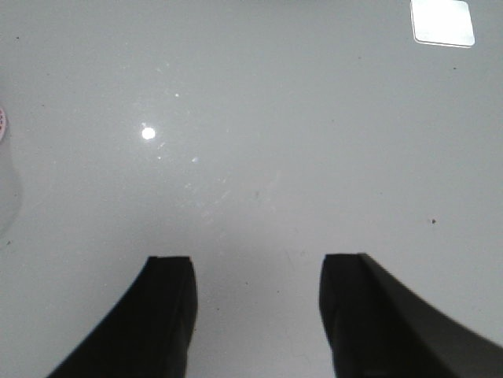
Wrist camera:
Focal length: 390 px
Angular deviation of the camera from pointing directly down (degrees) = 24
